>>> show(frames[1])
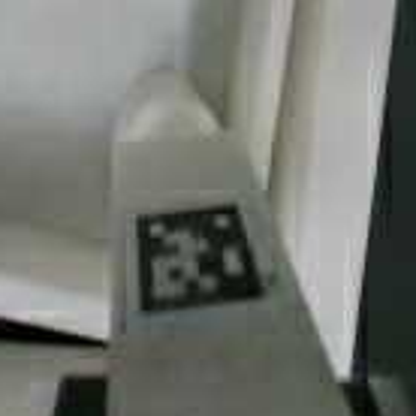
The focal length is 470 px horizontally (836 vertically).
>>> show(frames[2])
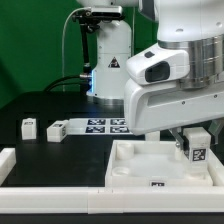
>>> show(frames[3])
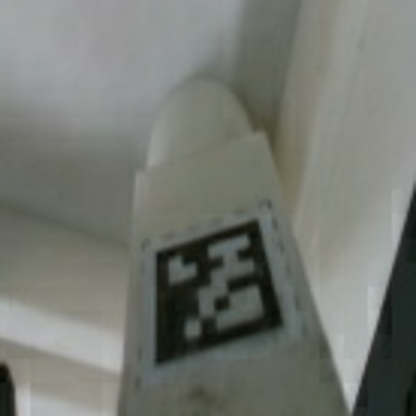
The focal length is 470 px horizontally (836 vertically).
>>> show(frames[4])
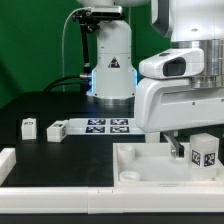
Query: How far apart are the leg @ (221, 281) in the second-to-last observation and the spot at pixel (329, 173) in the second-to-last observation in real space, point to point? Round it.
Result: They're about 0.04 metres apart.
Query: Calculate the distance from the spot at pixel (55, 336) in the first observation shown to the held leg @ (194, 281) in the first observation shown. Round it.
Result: My estimate is 0.08 metres.
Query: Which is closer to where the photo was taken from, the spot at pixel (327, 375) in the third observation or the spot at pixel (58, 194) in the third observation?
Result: It looks like the spot at pixel (327, 375) in the third observation is nearer.
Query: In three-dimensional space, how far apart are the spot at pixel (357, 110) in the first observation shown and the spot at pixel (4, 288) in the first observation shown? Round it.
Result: Around 0.10 metres.
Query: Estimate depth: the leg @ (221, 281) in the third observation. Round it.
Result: 0.09 metres from the camera.
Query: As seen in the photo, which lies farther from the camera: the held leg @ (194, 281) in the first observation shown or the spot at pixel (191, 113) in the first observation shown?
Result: The spot at pixel (191, 113) in the first observation shown.
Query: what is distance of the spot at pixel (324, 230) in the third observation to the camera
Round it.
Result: The depth is 0.12 metres.
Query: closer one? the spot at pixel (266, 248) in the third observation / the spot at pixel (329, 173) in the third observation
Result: The spot at pixel (266, 248) in the third observation is closer to the camera.
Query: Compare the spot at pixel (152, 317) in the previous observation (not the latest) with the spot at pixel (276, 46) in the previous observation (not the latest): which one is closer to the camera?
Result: The spot at pixel (152, 317) in the previous observation (not the latest) is closer to the camera.
